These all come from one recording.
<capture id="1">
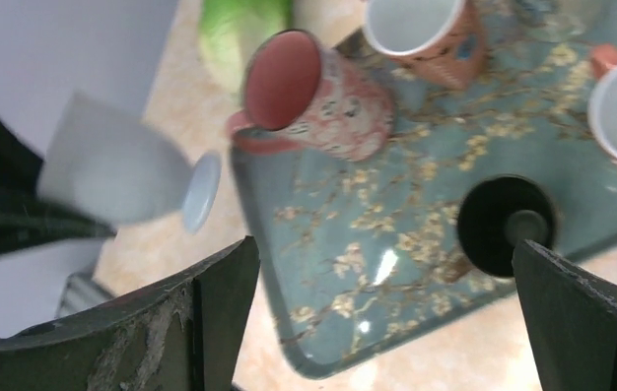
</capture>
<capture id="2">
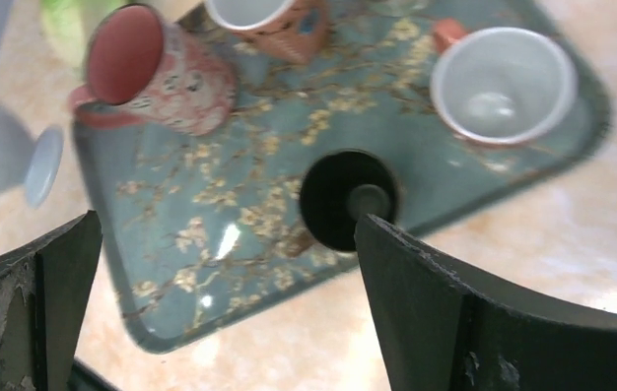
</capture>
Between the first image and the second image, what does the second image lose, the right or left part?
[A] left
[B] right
A
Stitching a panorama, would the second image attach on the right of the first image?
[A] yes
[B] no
A
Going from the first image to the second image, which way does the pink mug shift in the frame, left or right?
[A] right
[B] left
B
